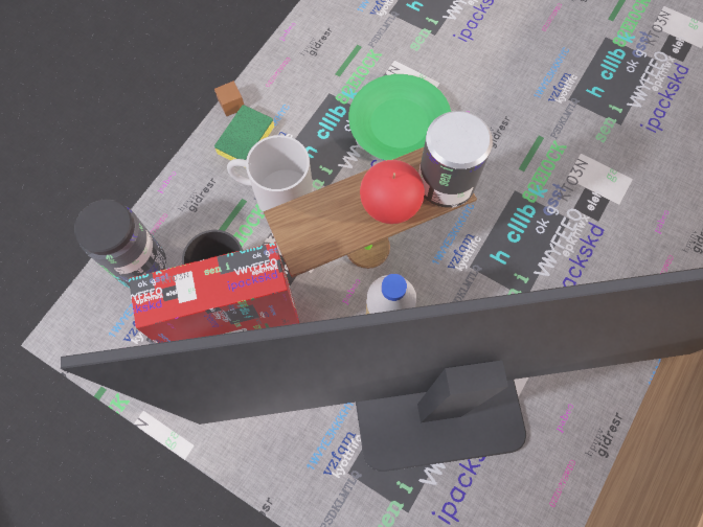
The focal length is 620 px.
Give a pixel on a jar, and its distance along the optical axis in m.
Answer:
(118,241), 0.768 m

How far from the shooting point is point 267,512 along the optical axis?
2.625ft

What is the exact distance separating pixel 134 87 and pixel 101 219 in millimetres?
1530

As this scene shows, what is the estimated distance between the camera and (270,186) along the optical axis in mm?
956

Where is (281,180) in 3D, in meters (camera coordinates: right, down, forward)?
(-0.109, -0.130, 0.960)

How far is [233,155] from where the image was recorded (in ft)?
3.122

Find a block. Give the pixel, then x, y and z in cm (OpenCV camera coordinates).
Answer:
(229, 98), at (-19.4, -26.1, 97.5)

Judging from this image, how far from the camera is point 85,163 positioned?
2033mm

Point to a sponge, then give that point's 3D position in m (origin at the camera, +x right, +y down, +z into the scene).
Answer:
[244,133], at (-0.168, -0.204, 0.965)

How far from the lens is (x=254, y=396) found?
0.592 m

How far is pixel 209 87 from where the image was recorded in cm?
213.3

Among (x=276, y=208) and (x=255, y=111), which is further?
(x=255, y=111)

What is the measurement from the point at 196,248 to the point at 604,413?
0.597 m

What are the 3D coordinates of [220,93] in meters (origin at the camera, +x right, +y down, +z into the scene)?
(-0.209, -0.271, 0.979)

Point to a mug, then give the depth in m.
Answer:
[275, 170], 0.963 m

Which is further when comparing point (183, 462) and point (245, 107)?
point (183, 462)

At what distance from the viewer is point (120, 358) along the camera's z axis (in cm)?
38.3

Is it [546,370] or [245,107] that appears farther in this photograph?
[245,107]

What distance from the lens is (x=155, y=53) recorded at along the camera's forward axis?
218.2 centimetres

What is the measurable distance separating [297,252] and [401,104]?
37.7 cm

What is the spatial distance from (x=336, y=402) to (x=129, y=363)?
355mm
